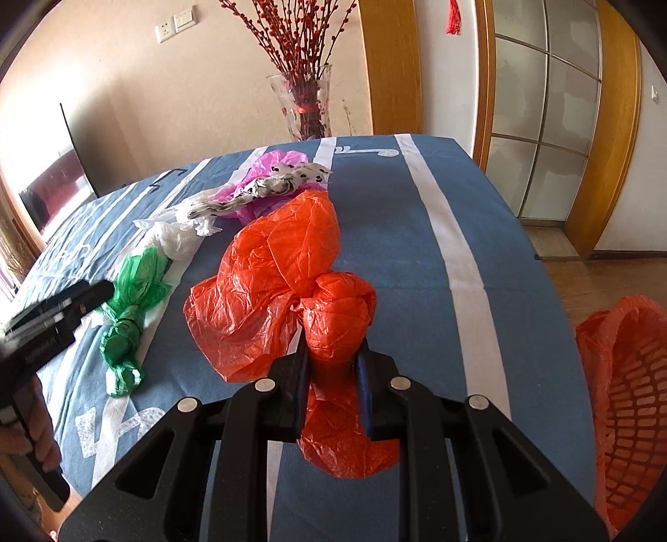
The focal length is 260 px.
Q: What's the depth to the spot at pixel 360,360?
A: about 4 inches
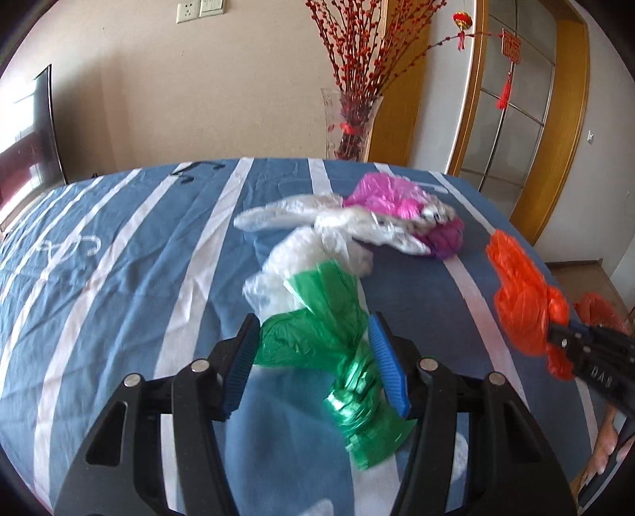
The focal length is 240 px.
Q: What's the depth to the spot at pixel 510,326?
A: about 5 inches
